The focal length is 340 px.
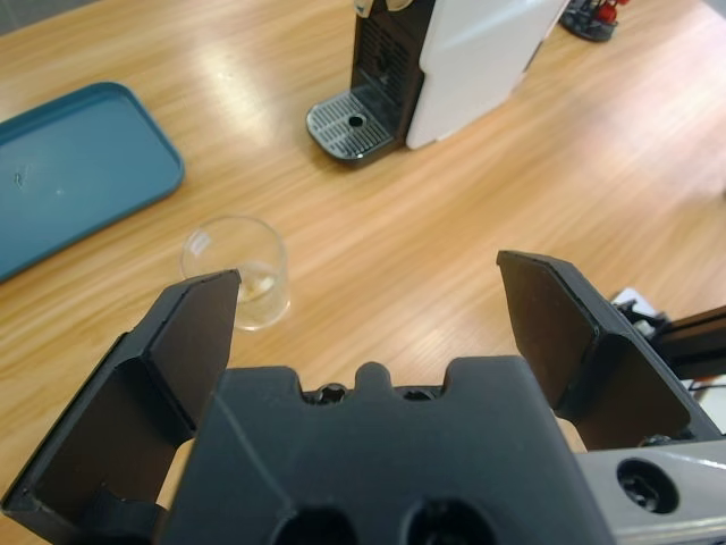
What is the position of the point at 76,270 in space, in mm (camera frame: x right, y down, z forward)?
(-266, -21, 302)

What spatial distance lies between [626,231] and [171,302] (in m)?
0.494

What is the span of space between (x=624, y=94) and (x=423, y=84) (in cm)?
39.7

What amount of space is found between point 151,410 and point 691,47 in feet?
3.137

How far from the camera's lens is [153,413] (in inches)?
3.18

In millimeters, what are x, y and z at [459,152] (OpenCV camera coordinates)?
(111, -174, 414)

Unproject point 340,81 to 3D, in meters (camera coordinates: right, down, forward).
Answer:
(-0.037, -0.269, 0.425)

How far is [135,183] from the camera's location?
33.6cm

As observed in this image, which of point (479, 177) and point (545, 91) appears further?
point (545, 91)

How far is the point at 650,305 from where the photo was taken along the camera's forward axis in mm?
376

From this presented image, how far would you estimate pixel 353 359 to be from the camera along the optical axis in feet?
1.017

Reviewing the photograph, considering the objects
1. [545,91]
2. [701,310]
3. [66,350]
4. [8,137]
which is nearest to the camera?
[66,350]

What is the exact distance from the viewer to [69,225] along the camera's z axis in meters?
0.313

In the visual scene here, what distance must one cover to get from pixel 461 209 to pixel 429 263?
0.271 ft

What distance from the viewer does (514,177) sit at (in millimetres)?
413

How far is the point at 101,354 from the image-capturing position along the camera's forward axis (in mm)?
281

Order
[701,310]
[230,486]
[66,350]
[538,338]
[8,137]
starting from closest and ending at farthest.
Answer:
[230,486]
[538,338]
[66,350]
[8,137]
[701,310]

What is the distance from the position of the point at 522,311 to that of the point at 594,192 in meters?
0.416

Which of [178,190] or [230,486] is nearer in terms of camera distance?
[230,486]

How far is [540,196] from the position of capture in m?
0.408

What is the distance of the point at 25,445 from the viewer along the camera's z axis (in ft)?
0.826
